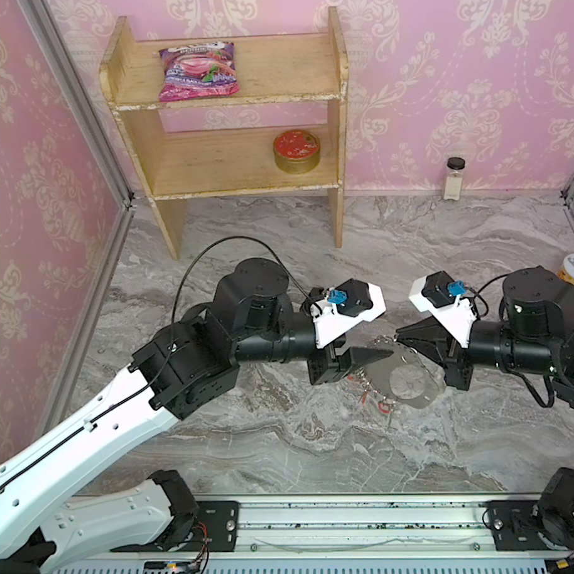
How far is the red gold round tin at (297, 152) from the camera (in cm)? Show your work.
Edge pixels: (297, 129), (297, 176)
True size ≈ 10.5 cm
Apparent size = 176 - 129 = 47 px
Focal length ≈ 470 px
Distance = focal length × true size / apparent size = 470 × 10.5 / 47 = 105.0 cm
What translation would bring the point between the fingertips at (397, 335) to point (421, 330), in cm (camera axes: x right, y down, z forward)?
2.4, -1.5, -4.1
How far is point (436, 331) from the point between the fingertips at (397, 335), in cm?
7.6
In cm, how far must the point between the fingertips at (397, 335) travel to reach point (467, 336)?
10.8
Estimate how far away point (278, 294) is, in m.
0.46
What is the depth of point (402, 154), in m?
1.18
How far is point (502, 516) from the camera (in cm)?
74.8
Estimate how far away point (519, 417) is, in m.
0.86
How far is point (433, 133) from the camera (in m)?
1.13
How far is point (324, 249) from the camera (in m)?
1.12
